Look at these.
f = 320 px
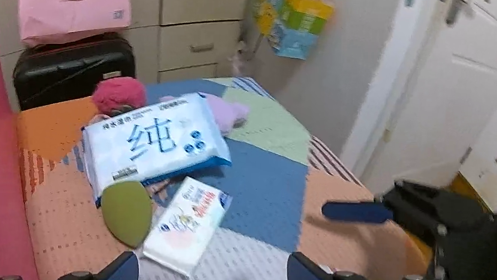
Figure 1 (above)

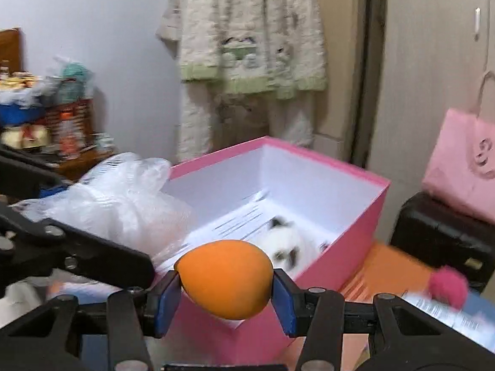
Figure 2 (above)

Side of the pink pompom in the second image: right.
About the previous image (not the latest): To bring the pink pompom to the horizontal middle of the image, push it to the right.
